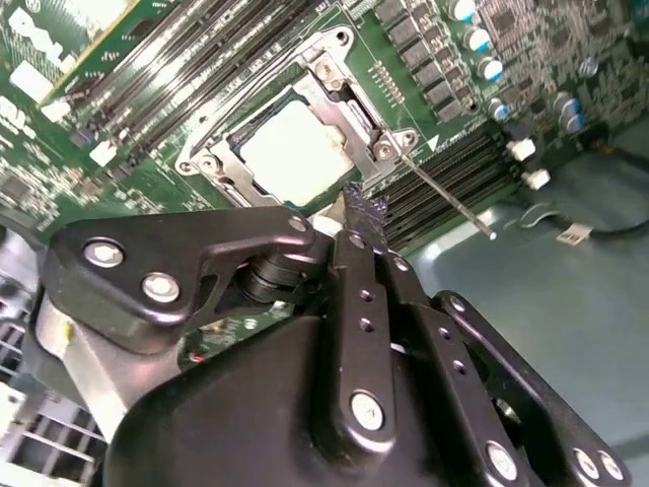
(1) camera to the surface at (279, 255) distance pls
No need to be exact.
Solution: 10 cm
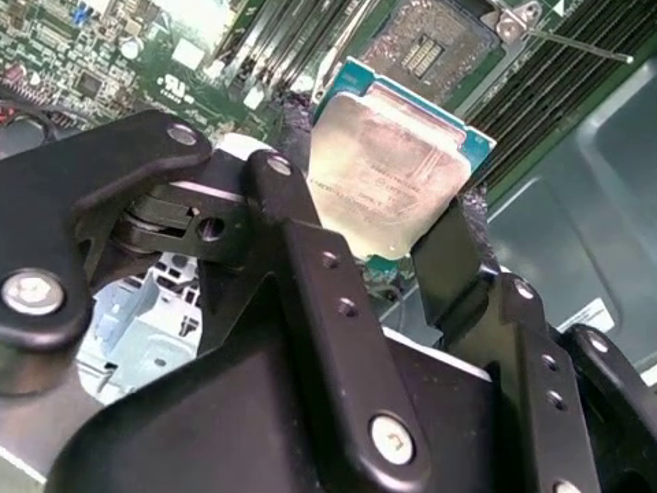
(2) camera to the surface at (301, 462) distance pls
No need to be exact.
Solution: 6 cm
